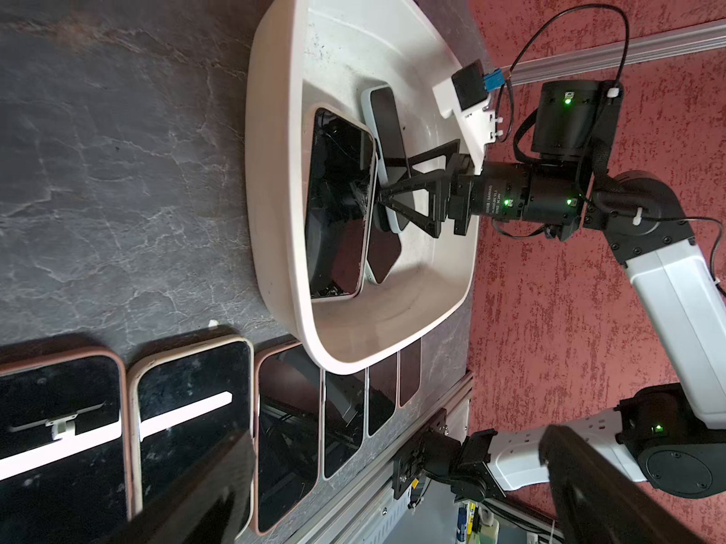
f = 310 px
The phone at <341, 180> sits 22 centimetres from the gripper's fingertips.
